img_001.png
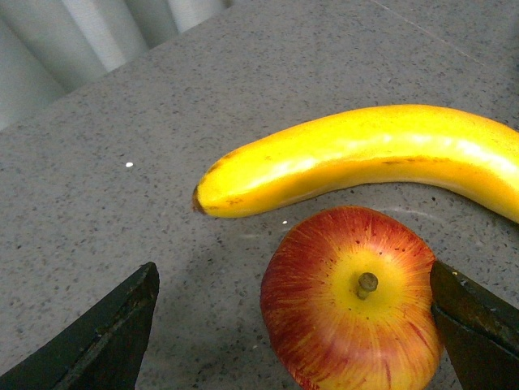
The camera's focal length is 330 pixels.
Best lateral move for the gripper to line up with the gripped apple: right.
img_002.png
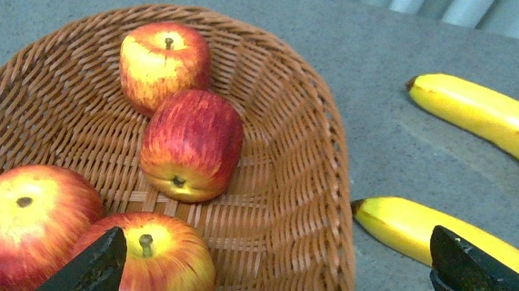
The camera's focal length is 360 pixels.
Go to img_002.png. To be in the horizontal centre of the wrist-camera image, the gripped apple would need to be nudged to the right.
